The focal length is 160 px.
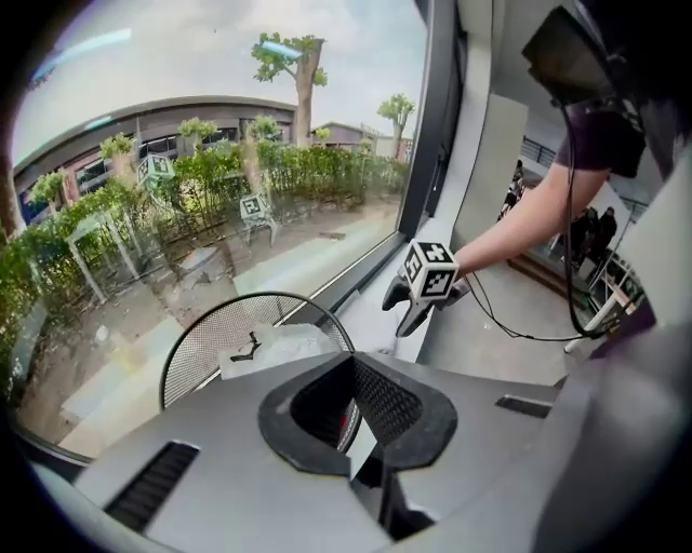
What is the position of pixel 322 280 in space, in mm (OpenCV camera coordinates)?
(-87, 16, 533)

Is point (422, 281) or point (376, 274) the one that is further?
point (376, 274)

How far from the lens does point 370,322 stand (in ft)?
1.583

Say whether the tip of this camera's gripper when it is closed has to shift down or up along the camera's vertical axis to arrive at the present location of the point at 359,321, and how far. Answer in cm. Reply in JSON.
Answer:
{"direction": "down", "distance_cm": 8.6}

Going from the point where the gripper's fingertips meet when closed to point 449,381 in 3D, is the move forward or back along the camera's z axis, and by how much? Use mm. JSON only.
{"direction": "back", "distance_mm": 49}

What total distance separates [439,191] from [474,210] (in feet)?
1.189

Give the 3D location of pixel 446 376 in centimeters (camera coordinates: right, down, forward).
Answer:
(4.9, 5.1, 6.7)

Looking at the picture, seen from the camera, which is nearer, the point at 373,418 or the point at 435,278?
the point at 373,418

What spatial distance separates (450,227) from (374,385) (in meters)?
1.585

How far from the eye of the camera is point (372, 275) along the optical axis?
63.8 cm

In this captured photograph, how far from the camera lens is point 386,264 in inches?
28.56

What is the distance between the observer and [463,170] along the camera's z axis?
110.7cm

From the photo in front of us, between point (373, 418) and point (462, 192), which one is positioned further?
point (462, 192)

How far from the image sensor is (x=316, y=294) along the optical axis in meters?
0.494

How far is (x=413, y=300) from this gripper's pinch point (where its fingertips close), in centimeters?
22.0

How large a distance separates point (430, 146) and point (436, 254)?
73.9 cm

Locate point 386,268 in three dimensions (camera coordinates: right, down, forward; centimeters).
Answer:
(16.4, -3.1, 70.2)

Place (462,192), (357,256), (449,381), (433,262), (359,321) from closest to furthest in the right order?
(449,381) → (433,262) → (359,321) → (357,256) → (462,192)

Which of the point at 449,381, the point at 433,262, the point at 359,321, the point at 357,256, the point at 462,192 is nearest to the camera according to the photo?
the point at 449,381

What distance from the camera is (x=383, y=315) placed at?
50.2 cm

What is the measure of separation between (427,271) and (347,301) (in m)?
0.323

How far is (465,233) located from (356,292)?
1.440m

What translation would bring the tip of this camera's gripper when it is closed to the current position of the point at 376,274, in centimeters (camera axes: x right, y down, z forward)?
(10.5, -5.6, 54.8)

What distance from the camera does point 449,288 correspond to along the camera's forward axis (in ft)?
0.821

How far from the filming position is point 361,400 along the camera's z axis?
93 millimetres

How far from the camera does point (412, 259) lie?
0.263m
